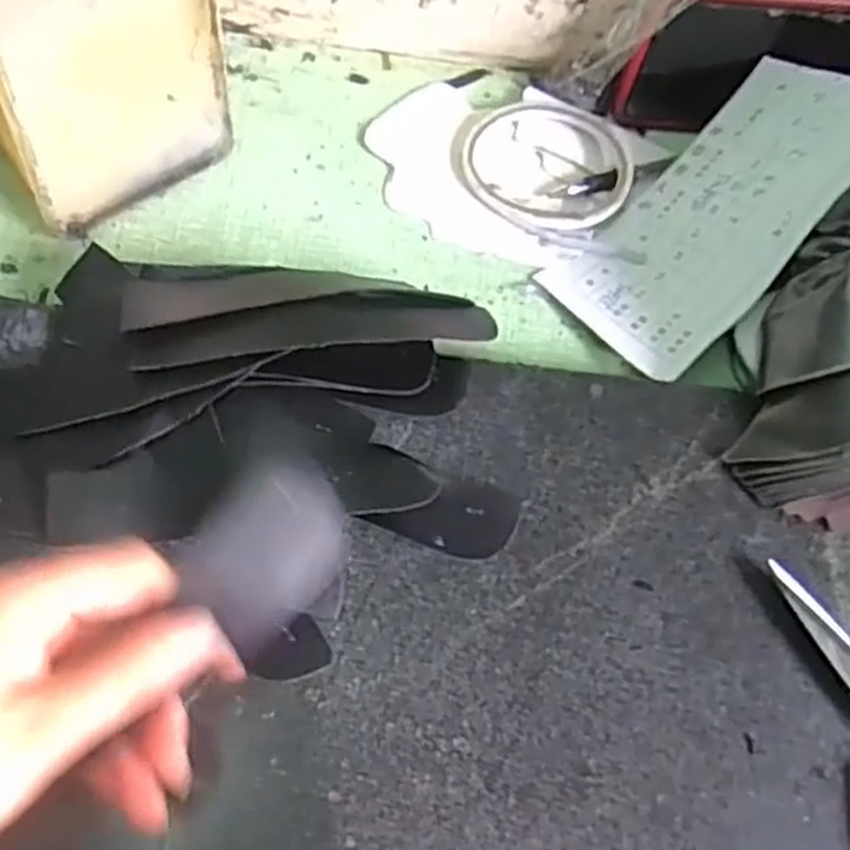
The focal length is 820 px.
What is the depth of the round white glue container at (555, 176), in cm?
46.1
